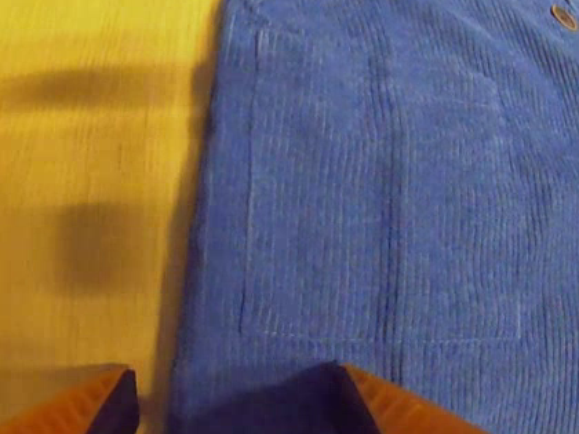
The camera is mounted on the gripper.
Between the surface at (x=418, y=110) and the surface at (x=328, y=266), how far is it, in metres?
0.089
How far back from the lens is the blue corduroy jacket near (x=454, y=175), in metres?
0.181
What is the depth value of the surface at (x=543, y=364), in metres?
0.166
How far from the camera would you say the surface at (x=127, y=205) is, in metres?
0.164
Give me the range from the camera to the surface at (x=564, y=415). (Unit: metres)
0.159
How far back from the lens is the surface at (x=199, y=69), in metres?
0.183
